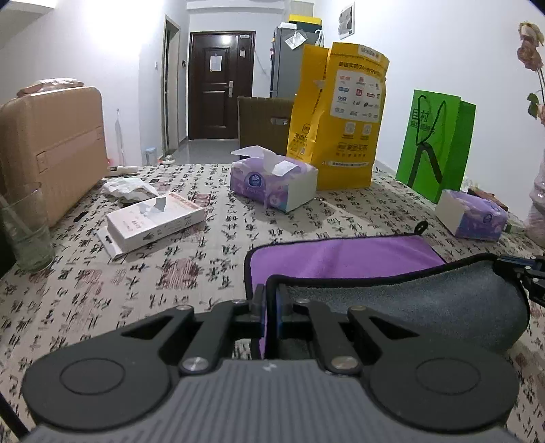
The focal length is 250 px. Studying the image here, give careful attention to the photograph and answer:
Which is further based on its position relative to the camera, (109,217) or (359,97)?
(359,97)

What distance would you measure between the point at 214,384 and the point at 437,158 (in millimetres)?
634

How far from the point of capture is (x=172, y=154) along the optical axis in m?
3.404

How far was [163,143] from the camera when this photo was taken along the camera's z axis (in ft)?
10.306

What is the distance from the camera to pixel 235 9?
3141 millimetres

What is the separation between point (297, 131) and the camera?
51.2 cm

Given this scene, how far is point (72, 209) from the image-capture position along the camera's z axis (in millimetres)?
382

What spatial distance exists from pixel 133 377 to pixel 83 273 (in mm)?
278

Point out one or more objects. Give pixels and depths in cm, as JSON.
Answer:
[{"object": "calligraphy-print cloth-covered worktop", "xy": [136, 272], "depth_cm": 26.1}]

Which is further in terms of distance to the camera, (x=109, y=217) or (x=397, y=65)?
(x=397, y=65)

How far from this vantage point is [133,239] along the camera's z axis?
0.290m

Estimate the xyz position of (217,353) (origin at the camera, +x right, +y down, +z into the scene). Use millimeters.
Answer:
(-15, 35, 62)

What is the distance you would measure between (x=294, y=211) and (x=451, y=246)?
0.927ft

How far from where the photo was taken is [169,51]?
295.7cm

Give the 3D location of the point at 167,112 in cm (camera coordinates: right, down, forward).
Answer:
(-157.3, -172.9, 333.7)

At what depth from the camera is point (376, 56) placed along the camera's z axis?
36.3 centimetres

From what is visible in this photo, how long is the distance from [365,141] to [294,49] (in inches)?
106.22

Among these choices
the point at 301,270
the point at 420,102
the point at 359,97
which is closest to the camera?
the point at 301,270
